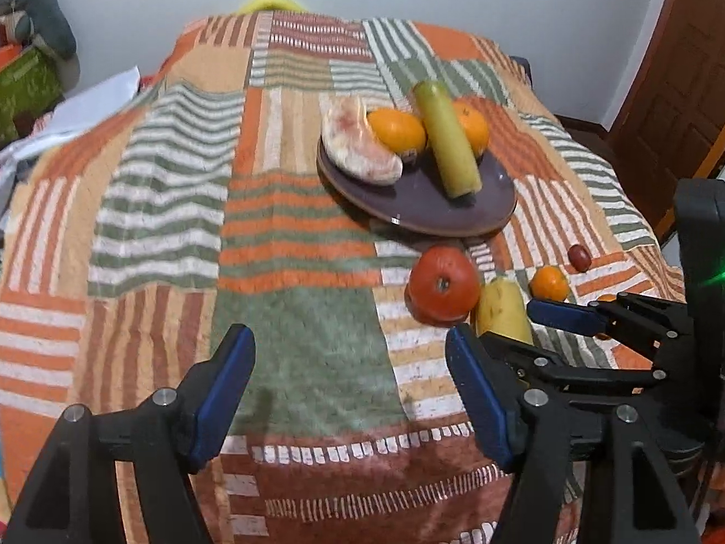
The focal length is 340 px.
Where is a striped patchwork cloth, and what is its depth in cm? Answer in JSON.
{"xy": [187, 218], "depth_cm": 24.1}
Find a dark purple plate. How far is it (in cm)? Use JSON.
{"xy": [416, 203], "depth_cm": 28.8}
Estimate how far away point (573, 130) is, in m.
1.737
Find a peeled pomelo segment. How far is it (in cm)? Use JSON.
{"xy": [352, 146], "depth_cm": 28.2}
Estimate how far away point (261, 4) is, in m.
1.019
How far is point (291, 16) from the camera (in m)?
0.531
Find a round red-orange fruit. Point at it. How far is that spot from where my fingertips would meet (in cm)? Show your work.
Where the fingertips would meet: pixel (352, 330), depth ~ 13.1 cm
Round red-orange fruit: pixel (444, 280), depth ~ 20.2 cm
Forward = object depth - fingertip depth = 20.2 - 13.1 = 7.1 cm
Right of the fingertips ~ 5.6 cm
Down from the fingertips ~ -1.1 cm
Total distance = sqrt(forward**2 + right**2 + down**2) = sqrt(7.1**2 + 5.6**2 + (-1.1)**2) = 9.1 cm
